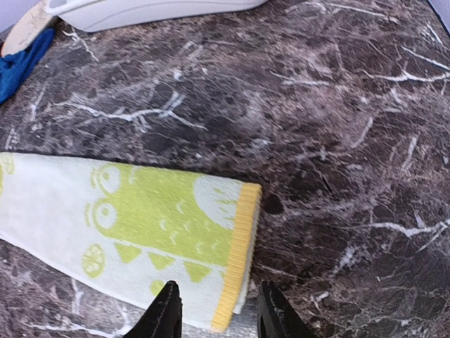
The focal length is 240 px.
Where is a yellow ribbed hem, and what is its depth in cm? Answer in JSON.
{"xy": [247, 210], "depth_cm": 18.4}
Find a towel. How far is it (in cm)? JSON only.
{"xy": [127, 229], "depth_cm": 20.6}
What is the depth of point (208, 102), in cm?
23.0
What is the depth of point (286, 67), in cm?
22.7
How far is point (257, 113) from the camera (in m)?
0.218
